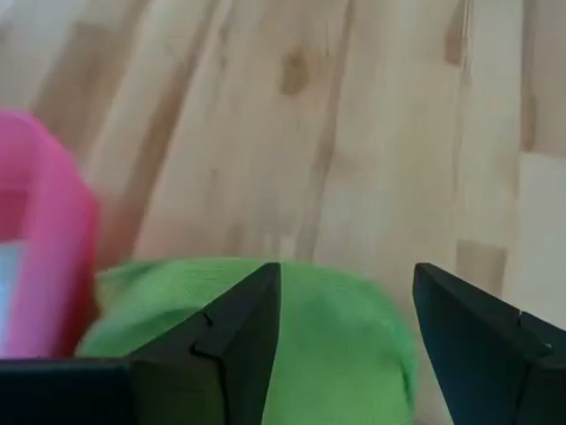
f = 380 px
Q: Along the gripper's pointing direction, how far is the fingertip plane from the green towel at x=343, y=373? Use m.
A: 0.059m
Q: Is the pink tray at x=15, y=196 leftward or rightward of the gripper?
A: Left
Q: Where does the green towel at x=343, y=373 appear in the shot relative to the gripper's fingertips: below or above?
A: Below
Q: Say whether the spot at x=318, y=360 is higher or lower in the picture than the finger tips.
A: Lower
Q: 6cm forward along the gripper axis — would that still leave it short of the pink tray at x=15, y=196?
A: Yes
